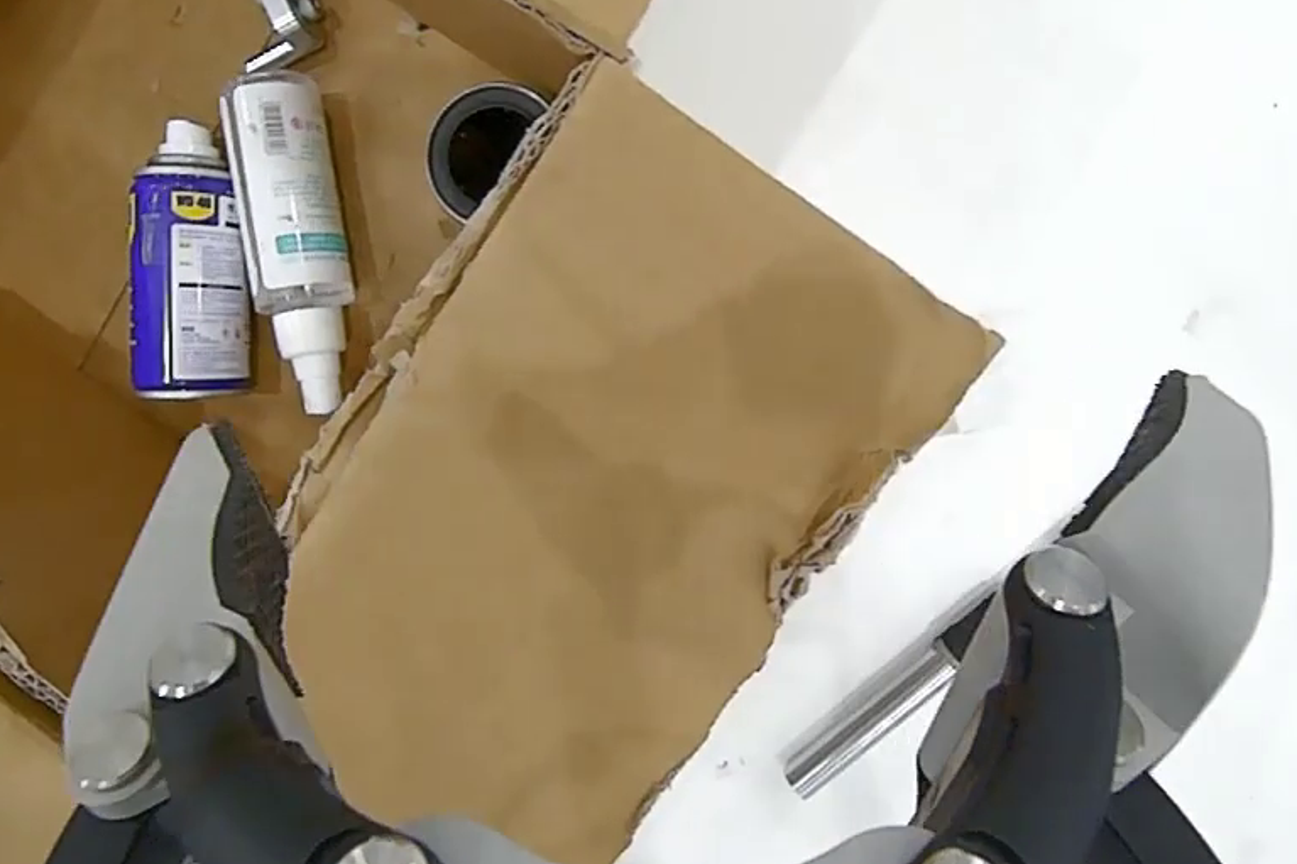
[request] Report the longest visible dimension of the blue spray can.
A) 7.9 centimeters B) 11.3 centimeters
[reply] B) 11.3 centimeters
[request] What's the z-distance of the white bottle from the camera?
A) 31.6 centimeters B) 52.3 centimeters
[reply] A) 31.6 centimeters
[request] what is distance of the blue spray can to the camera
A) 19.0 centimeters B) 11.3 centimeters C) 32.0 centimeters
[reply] C) 32.0 centimeters
